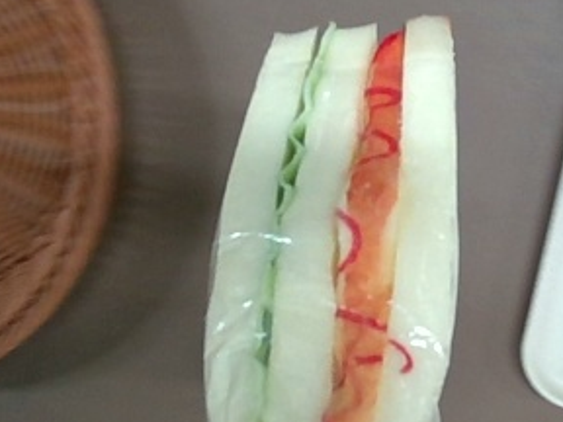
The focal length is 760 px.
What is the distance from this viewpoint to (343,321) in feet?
0.433

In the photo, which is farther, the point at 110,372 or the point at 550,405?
the point at 110,372

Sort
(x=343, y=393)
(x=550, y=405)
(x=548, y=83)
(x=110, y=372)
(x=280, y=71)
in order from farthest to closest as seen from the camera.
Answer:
(x=110, y=372), (x=550, y=405), (x=548, y=83), (x=280, y=71), (x=343, y=393)

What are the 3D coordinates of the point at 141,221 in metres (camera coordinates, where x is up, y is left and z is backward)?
(-0.006, 0.075, -0.441)

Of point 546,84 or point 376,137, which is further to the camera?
point 546,84

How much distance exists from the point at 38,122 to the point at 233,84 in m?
0.105

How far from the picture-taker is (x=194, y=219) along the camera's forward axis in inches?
17.12

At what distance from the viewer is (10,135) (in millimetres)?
434

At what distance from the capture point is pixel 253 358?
0.134 m

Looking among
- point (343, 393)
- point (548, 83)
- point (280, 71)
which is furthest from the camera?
point (548, 83)

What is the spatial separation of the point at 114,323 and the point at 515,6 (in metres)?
0.283

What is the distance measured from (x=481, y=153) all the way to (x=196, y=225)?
0.162 metres

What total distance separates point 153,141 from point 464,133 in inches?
6.67

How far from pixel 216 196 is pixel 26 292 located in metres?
0.105

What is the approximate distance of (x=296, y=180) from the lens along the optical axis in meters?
0.145

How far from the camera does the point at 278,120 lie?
0.509 ft

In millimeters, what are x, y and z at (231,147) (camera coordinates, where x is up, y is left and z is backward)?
(35, 26, -424)

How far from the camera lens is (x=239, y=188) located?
0.488ft

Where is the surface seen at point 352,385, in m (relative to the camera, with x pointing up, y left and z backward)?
(-0.030, -0.012, -0.129)

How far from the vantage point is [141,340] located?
453 millimetres

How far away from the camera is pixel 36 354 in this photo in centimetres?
46.8

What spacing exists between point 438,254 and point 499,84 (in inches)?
10.87

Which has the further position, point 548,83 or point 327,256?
point 548,83
